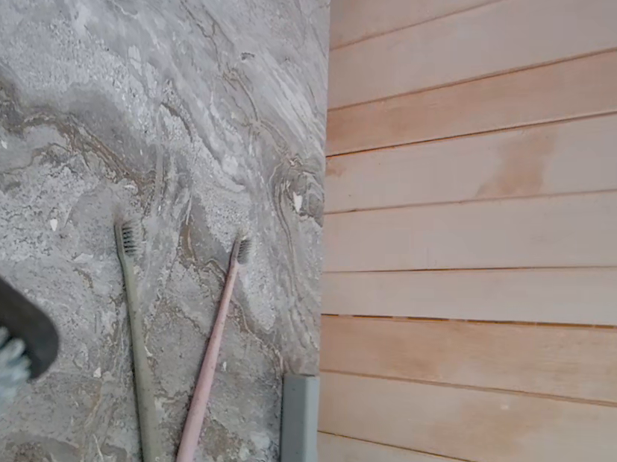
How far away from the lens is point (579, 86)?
1.945 ft

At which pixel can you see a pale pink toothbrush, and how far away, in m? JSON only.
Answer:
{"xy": [209, 367], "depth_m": 0.365}

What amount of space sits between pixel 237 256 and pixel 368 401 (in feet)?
1.00

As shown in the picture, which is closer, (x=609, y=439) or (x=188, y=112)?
(x=188, y=112)

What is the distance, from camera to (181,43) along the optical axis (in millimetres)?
355

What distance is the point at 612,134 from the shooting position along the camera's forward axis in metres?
0.58

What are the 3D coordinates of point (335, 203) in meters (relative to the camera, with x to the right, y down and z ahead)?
(0.024, -0.029, 0.661)

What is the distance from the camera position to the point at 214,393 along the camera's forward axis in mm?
381

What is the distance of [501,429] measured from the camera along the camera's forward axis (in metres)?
0.59

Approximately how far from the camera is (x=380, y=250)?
640 mm

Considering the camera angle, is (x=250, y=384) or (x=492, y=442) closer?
(x=250, y=384)

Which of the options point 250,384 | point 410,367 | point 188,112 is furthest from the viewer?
point 410,367

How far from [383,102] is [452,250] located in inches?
6.89

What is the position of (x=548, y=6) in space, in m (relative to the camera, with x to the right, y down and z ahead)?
(0.209, -0.196, 0.606)

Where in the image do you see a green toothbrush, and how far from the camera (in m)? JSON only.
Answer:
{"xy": [140, 367], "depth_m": 0.295}

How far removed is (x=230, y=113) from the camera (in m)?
0.41

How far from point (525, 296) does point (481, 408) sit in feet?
0.38

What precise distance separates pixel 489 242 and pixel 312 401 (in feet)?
0.80

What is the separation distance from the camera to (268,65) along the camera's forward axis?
47.7 centimetres
